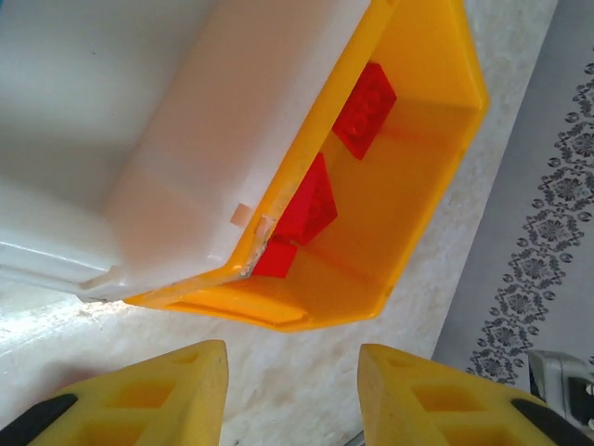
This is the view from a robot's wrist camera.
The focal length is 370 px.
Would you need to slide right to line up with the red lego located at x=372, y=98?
yes
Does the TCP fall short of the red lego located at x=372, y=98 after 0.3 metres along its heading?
no
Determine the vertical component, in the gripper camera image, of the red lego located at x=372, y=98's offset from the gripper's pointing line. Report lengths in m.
0.046 up
